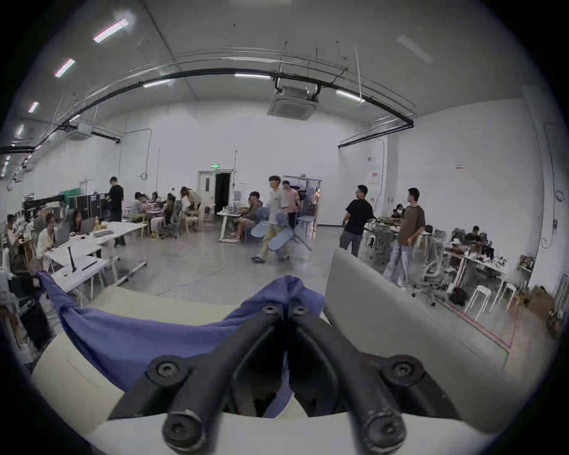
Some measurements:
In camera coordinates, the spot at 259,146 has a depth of 6.31 metres.
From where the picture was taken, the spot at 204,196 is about 6.37 metres away.
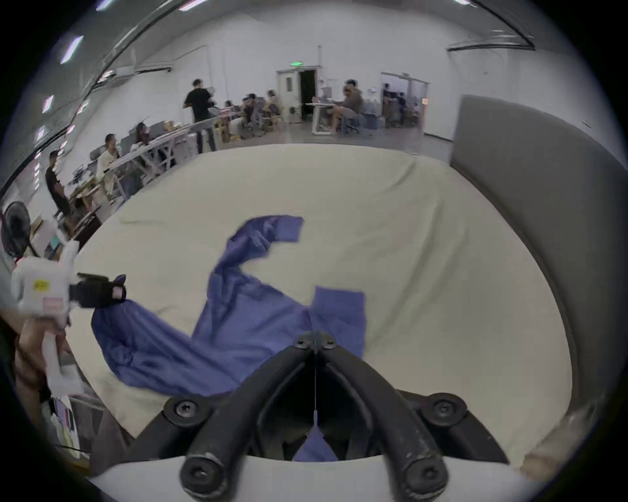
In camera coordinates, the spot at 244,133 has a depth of 3.85 metres.
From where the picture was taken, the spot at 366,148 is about 1.00 metres away.
